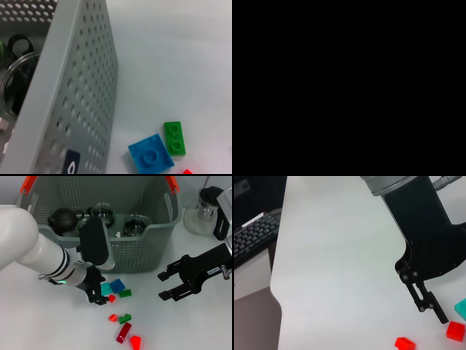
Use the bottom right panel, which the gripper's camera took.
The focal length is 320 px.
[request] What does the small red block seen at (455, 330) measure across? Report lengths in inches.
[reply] 0.7 in
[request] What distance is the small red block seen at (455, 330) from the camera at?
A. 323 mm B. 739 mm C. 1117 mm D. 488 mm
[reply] A. 323 mm
